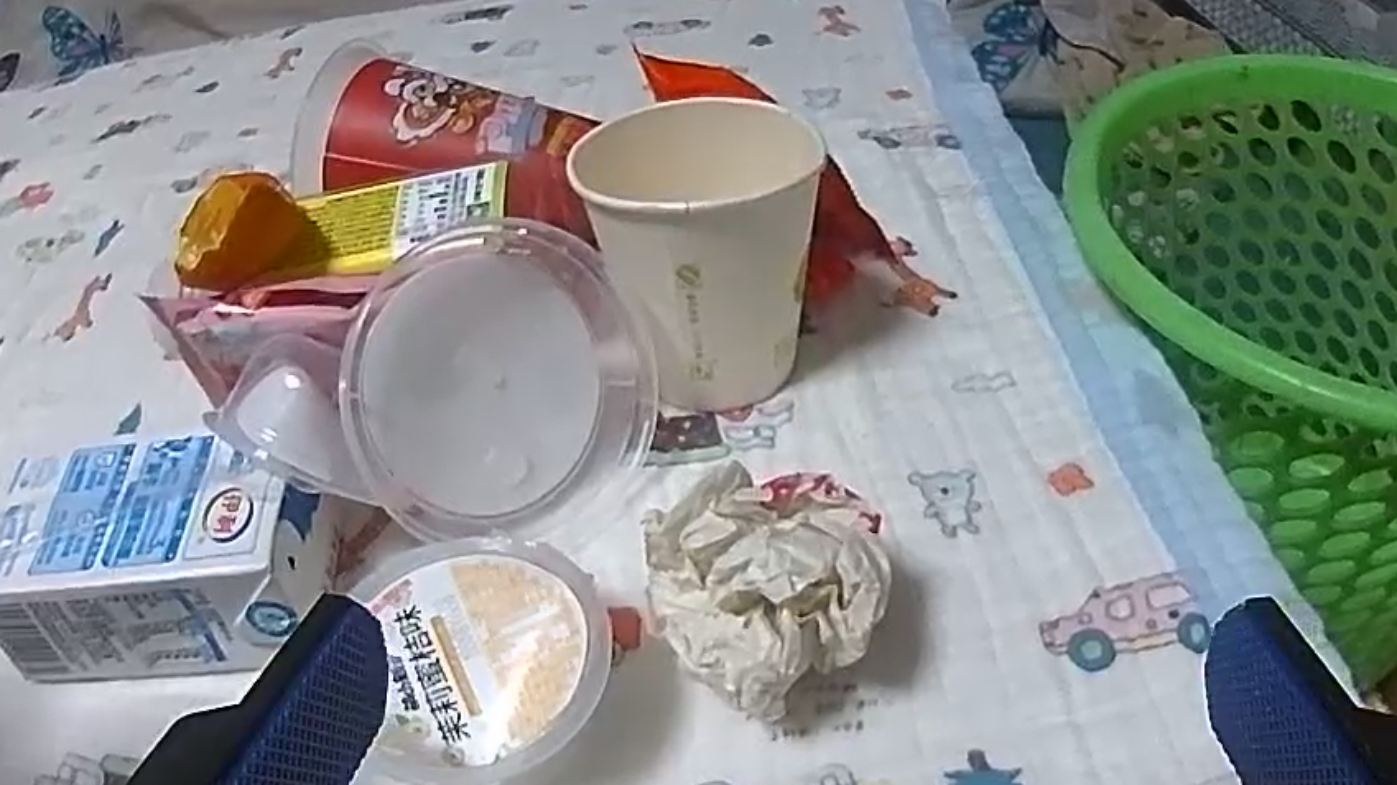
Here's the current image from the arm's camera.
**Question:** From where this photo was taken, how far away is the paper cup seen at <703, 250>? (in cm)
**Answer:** 28.4 cm.

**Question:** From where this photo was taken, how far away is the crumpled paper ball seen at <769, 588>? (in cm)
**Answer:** 21.3 cm.

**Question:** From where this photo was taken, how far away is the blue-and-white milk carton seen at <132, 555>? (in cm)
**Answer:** 21.9 cm.

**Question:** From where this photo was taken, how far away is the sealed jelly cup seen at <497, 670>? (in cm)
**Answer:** 21.5 cm.

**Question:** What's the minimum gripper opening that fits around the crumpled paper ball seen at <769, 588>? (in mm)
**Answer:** Probably around 56 mm.

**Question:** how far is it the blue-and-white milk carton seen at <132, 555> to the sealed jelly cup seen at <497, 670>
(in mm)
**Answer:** Approximately 108 mm.

